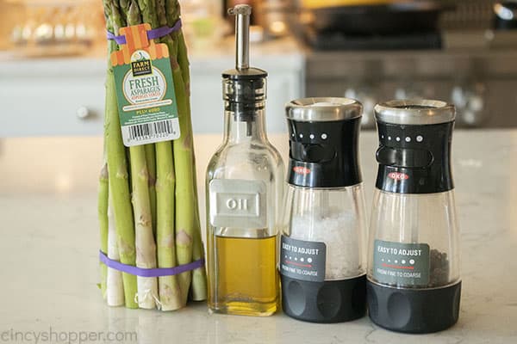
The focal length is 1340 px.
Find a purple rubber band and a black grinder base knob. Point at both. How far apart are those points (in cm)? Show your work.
Purple rubber band: pixel (152, 270), depth ≈ 86.5 cm
Black grinder base knob: pixel (414, 307), depth ≈ 82.0 cm
Offset in the image plane ≈ 16.5 cm
Depth offset = 86.5 - 82.0 = 4.5 cm
Total distance = √(offset in the image plane² + depth offset²) = √(16.5² + 4.5²) = 17.1 cm
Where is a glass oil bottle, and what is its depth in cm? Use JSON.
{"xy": [245, 193], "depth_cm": 83.9}
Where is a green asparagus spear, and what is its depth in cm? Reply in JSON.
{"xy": [103, 223], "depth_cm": 88.1}
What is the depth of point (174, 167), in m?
0.856
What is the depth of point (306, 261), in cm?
83.0
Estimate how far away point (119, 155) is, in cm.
85.1
